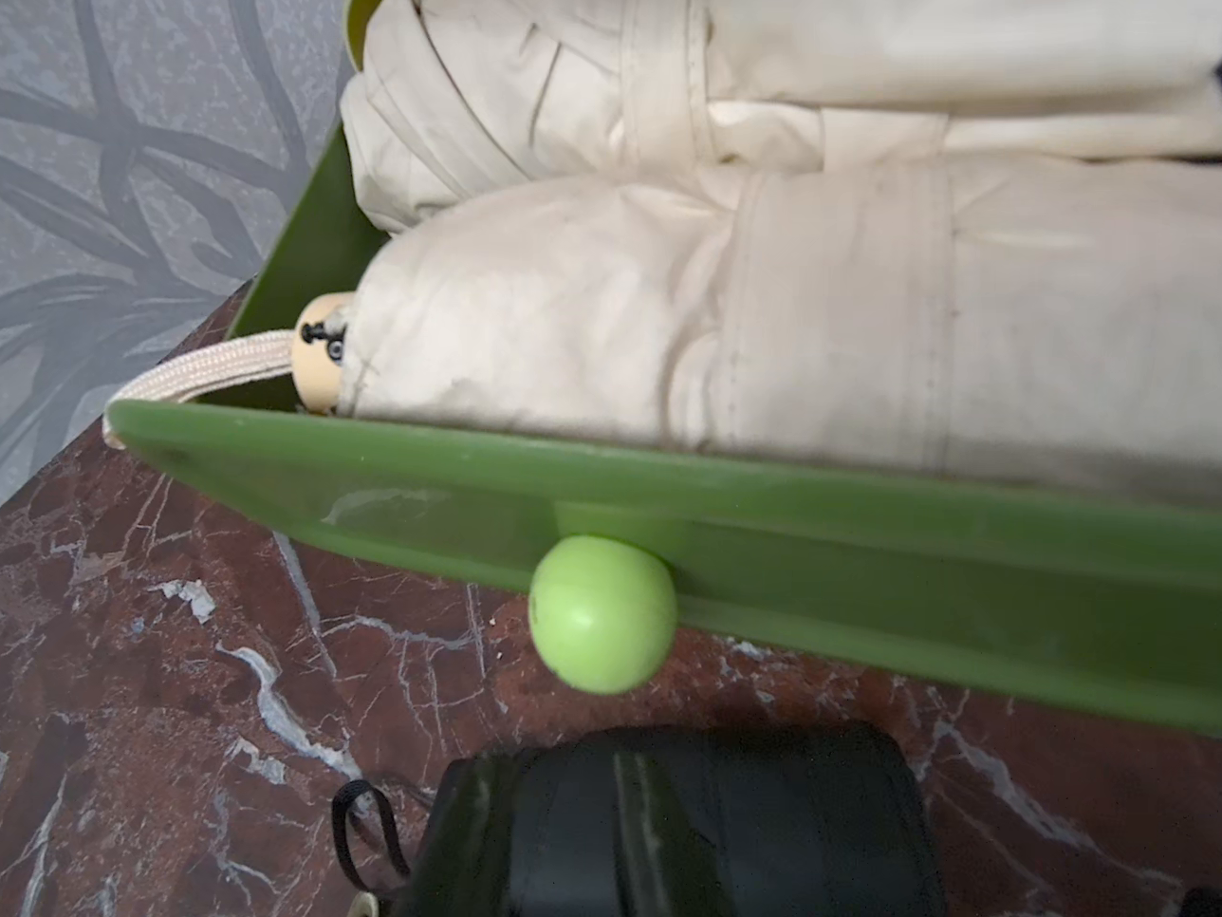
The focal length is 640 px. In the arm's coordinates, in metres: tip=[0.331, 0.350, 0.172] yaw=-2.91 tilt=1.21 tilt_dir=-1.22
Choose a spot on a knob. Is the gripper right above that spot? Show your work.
Knob: pixel (602, 611)
Spot straight below the gripper: (709, 914)
Gap right in the image ≈ 0.010 m, after correcting for the viewing angle (in raw pixels, the point is left of the landing spot)
Gap up in the image ≈ 0.017 m
Image right, in the arm's axes = (cos(yaw), sin(yaw)) = (cos(-2.91), sin(-2.91)) = (-0.973, -0.230)
Image up, in the arm's axes = (-sin(yaw), cos(yaw)) = (0.230, -0.973)
Move = gap right × image right + gap up × image up = 0.010 × (-0.973, -0.230) + 0.017 × (0.230, -0.973) = (-0.006, -0.019) m
Goal = tip + move = (0.331, 0.350) + (-0.006, -0.019) = (0.325, 0.331) m
Distance to move = √((-0.006)² + (-0.019)²) = 0.01992 m
Lined up (within 0.02 m)? 0.01992 < 0.02, so yes
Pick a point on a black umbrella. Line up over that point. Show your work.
Black umbrella: pixel (781, 835)
Spot straight below the gripper: (709, 914)
Gap right in the image ≈ 0.028 m
Gap up in the image ≈ 0.011 m
Image right, in the arm's axes = (cos(yaw), sin(yaw)) = (cos(-2.91), sin(-2.91)) = (-0.973, -0.230)
Image up, in the arm's axes = (-sin(yaw), cos(yaw)) = (0.230, -0.973)
Move = gap right × image right + gap up × image up = 0.028 × (-0.973, -0.230) + 0.011 × (0.230, -0.973) = (-0.025, -0.017) m
Goal = tip + move = (0.331, 0.350) + (-0.025, -0.017) = (0.306, 0.333) m
Distance to move = √((-0.025)² + (-0.017)²) = 0.030 m
Lined up already (within 0.02 m)? 0.030 ≥ 0.02, so no
